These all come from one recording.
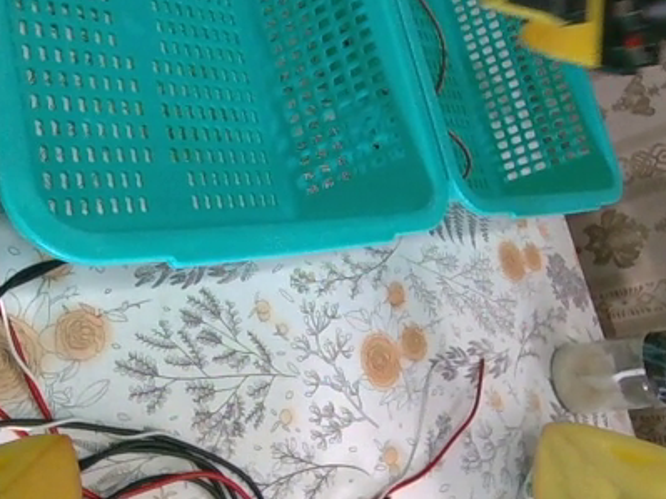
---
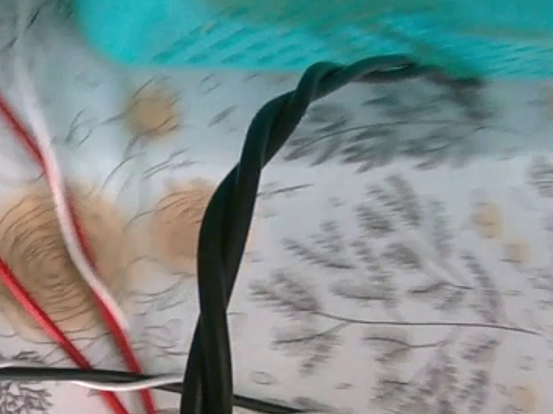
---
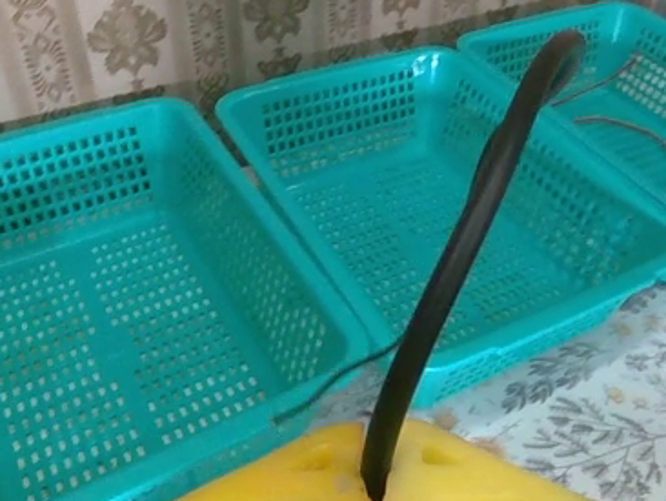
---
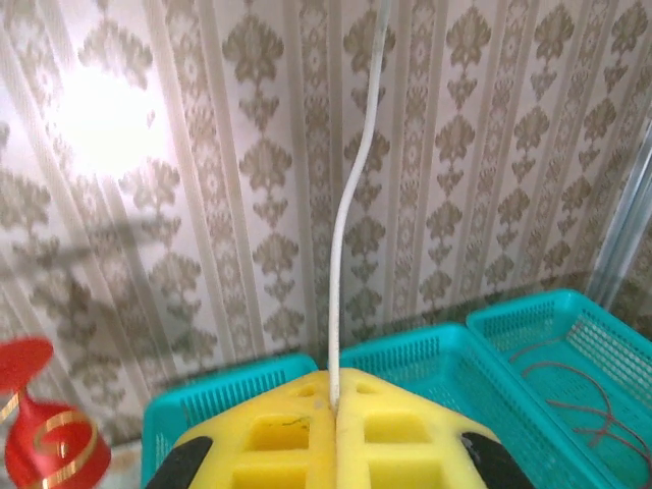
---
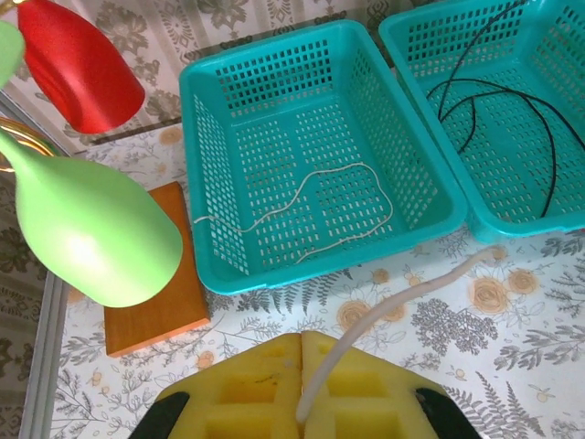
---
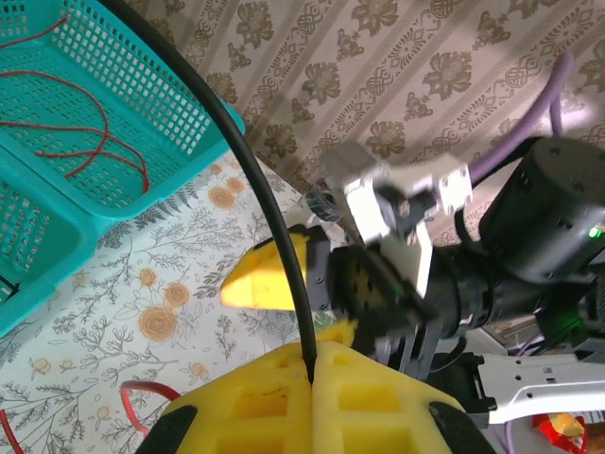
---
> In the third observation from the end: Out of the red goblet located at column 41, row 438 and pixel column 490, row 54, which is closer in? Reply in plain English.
The red goblet located at column 41, row 438 is in front.
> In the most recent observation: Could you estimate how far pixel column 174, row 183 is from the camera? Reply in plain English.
Looks like 381 mm.
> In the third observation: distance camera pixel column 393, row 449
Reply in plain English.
That's 83 mm.
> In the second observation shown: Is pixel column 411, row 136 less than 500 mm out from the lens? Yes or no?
Yes
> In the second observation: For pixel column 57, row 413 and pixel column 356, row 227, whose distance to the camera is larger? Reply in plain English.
Farther: pixel column 356, row 227
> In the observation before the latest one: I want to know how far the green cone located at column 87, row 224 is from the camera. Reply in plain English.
Approximately 202 mm.
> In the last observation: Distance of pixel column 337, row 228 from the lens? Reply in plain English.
Maybe 666 mm.
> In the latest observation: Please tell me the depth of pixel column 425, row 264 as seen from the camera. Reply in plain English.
189 mm.
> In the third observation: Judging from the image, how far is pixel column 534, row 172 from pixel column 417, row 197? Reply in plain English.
Looks like 119 mm.
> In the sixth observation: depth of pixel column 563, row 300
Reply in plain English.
221 mm from the camera.
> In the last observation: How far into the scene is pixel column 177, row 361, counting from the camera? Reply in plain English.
The depth is 388 mm.
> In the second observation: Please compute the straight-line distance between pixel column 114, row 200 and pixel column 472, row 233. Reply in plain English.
Close to 136 mm.
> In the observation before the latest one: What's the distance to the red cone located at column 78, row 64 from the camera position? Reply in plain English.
Somewhere near 304 mm.
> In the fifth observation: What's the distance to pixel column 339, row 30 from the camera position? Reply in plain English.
494 mm, roughly.
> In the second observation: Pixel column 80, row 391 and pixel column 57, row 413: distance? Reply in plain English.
They're about 8 mm apart.
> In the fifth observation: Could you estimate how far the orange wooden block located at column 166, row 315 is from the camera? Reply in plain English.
Close to 411 mm.
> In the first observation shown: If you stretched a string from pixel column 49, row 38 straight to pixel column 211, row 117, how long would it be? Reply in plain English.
111 mm
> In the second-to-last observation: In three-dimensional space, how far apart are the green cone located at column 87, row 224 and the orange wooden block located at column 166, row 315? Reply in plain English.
Straight line: 237 mm.
